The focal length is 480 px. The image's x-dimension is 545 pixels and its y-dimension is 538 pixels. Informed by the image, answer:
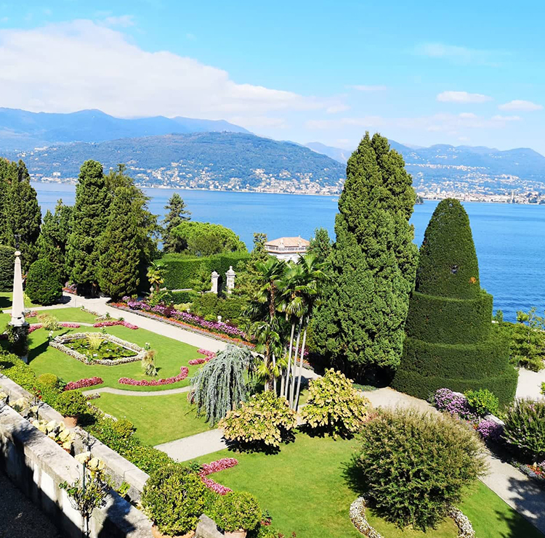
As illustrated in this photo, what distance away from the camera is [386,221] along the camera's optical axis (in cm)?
2064

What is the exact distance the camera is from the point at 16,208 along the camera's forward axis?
1570 inches

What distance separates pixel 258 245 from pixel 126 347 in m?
23.1

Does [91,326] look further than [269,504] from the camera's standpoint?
Yes

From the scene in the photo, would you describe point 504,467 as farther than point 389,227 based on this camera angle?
No

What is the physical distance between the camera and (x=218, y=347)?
27125 millimetres

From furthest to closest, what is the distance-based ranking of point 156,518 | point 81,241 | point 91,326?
point 81,241, point 91,326, point 156,518

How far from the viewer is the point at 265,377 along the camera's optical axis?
16672mm

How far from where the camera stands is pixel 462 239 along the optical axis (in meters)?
19.7

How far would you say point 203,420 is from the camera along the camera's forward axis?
17312mm

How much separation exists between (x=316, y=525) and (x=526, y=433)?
7991 millimetres

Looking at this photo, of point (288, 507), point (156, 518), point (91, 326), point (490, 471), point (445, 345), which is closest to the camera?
point (156, 518)

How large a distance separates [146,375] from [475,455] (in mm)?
14287

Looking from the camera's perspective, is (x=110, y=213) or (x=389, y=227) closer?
(x=389, y=227)

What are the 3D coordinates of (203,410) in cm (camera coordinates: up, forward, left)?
(-513, 1752, 251)

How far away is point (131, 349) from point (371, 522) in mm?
16733

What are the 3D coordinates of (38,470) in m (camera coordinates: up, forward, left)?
(-3.84, 9.20, 4.45)

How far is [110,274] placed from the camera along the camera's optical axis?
119ft

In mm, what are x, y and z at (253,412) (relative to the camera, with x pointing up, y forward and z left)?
(-4414, 14930, 594)

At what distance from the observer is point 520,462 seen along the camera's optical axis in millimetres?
15750

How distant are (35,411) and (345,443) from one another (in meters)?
9.62

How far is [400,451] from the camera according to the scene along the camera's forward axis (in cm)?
1098

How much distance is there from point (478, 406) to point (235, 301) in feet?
58.0
